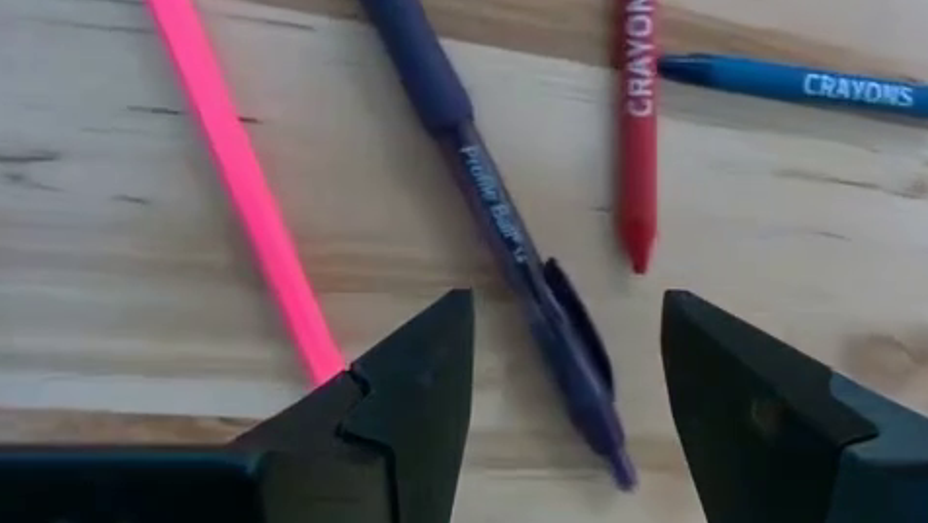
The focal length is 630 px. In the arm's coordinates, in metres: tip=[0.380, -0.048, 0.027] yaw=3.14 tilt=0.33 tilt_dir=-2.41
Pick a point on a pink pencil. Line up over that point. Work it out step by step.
Pink pencil: pixel (205, 110)
Where the gripper would land: (525, 275)
Offset right in the picture ≈ -0.066 m
Offset up in the picture ≈ 0.038 m
Picture right, in the arm's axes = (cos(yaw), sin(yaw)) = (cos(3.14), sin(3.14)) = (-1.000, 0.002)
Picture up, in the arm's axes = (-sin(yaw), cos(yaw)) = (-0.002, -1.000)
Move = offset right × picture right + offset up × picture up = -0.066 × (-1.000, 0.002) + 0.038 × (-0.002, -1.000) = (0.066, -0.038) m
Target = tip + move = (0.380, -0.048) + (0.066, -0.038) = (0.446, -0.086) m
Length of the move = √(0.066² + (-0.038)²) = 0.076 m
Lined up before the move (within 0.02 m)? 0.076 ≥ 0.02, so no
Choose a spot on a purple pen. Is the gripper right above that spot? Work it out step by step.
Purple pen: pixel (476, 190)
Where the gripper would land: (525, 275)
Offset right in the picture ≈ -0.011 m
Offset up in the picture ≈ 0.020 m
Picture right, in the arm's axes = (cos(yaw), sin(yaw)) = (cos(3.14), sin(3.14)) = (-1.000, 0.002)
Picture up, in the arm's axes = (-sin(yaw), cos(yaw)) = (-0.002, -1.000)
Move = offset right × picture right + offset up × picture up = -0.011 × (-1.000, 0.002) + 0.020 × (-0.002, -1.000) = (0.011, -0.020) m
Target = tip + move = (0.380, -0.048) + (0.011, -0.020) = (0.391, -0.068) m
Length of the move = √(0.011² + (-0.020)²) = 0.023 m
Lined up (within 0.02 m)? 0.023 ≥ 0.02, so no
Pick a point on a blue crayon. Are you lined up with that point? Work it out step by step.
Blue crayon: pixel (819, 88)
Where the gripper would land: (525, 275)
Offset right in the picture ≈ 0.073 m
Offset up in the picture ≈ 0.042 m
Picture right, in the arm's axes = (cos(yaw), sin(yaw)) = (cos(3.14), sin(3.14)) = (-1.000, 0.002)
Picture up, in the arm's axes = (-sin(yaw), cos(yaw)) = (-0.002, -1.000)
Move = offset right × picture right + offset up × picture up = 0.073 × (-1.000, 0.002) + 0.042 × (-0.002, -1.000) = (-0.073, -0.042) m
Target = tip + move = (0.380, -0.048) + (-0.073, -0.042) = (0.307, -0.090) m
Length of the move = √((-0.073)² + (-0.042)²) = 0.084 m
Lined up (within 0.02 m)? 0.084 ≥ 0.02, so no
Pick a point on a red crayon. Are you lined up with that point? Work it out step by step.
Red crayon: pixel (636, 71)
Where the gripper would land: (525, 275)
Offset right in the picture ≈ 0.027 m
Offset up in the picture ≈ 0.046 m
Picture right, in the arm's axes = (cos(yaw), sin(yaw)) = (cos(3.14), sin(3.14)) = (-1.000, 0.002)
Picture up, in the arm's axes = (-sin(yaw), cos(yaw)) = (-0.002, -1.000)
Move = offset right × picture right + offset up × picture up = 0.027 × (-1.000, 0.002) + 0.046 × (-0.002, -1.000) = (-0.027, -0.046) m
Target = tip + move = (0.380, -0.048) + (-0.027, -0.046) = (0.353, -0.094) m
Length of the move = √((-0.027)² + (-0.046)²) = 0.053 m
Lined up (within 0.02 m)? 0.053 ≥ 0.02, so no
